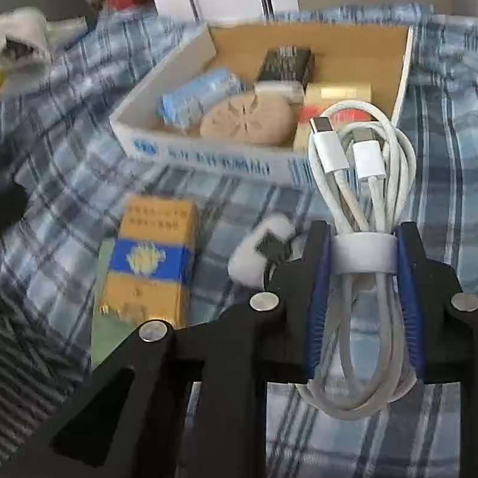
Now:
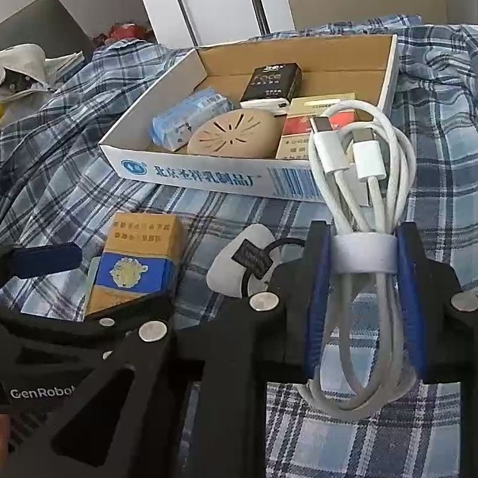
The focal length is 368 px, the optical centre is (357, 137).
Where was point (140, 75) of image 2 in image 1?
[146, 48]
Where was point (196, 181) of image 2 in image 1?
[209, 165]
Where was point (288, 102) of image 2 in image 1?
[303, 89]
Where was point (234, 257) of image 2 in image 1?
[257, 247]
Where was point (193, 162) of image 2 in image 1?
[207, 146]
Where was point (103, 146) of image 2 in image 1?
[112, 123]
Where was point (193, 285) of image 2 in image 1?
[209, 272]
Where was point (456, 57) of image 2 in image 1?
[469, 55]
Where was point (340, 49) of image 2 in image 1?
[355, 37]
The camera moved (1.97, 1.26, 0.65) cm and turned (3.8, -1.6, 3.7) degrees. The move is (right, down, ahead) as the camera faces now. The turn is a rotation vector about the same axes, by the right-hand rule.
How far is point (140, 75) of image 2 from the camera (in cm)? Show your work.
Match in image 1: (146, 48)
Lens distortion: too large to triangulate
Estimated depth ~ 46.4 cm
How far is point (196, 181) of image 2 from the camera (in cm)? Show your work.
Match in image 1: (209, 165)
Lens distortion: too large to triangulate
Estimated depth ~ 26.1 cm
